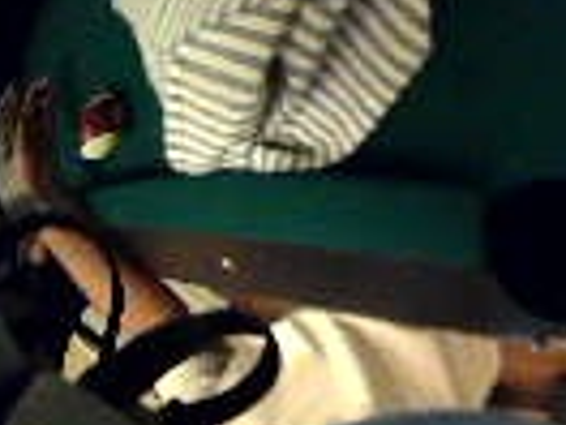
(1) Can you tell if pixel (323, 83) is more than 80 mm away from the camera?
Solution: Yes.
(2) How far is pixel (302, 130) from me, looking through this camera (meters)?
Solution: 0.210 m.
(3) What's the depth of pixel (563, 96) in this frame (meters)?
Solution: 0.123 m.
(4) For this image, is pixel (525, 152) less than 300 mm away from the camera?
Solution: Yes.
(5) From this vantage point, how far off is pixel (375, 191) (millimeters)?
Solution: 219 mm.
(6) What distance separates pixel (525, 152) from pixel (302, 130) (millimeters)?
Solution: 127 mm.
